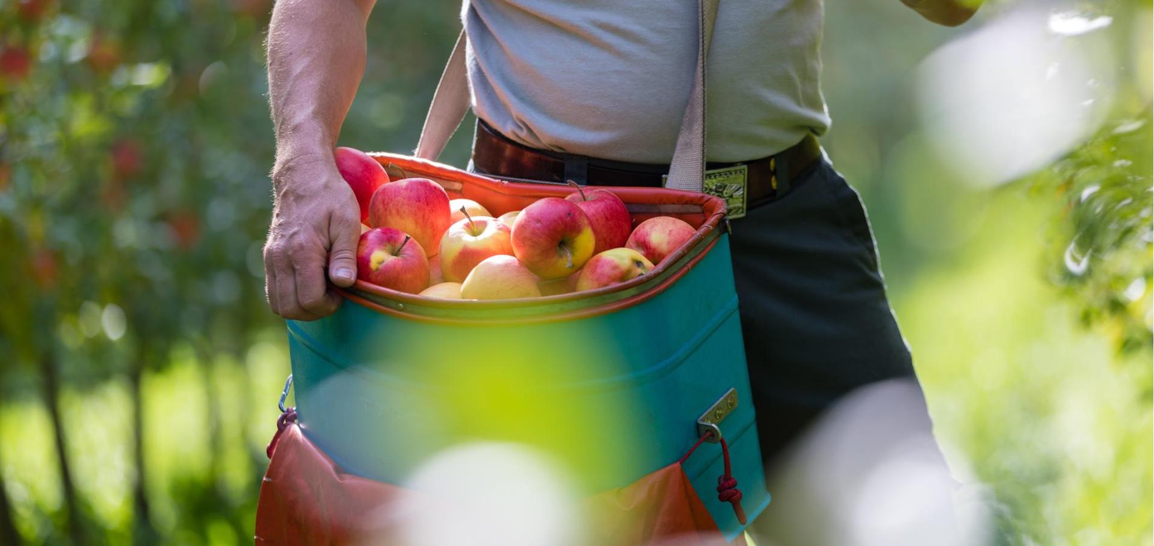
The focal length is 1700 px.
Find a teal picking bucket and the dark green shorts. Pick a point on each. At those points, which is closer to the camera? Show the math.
Teal picking bucket: pixel (542, 365), depth ≈ 135.8 cm
Dark green shorts: pixel (811, 306), depth ≈ 176.3 cm
Depths: 135.8 < 176.3
Answer: teal picking bucket
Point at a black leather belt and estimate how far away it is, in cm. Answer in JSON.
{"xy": [622, 171], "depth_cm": 165.0}
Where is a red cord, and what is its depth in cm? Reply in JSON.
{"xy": [723, 479], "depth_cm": 147.9}
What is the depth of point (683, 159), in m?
1.59
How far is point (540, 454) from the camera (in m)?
1.38
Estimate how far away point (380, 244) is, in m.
1.46
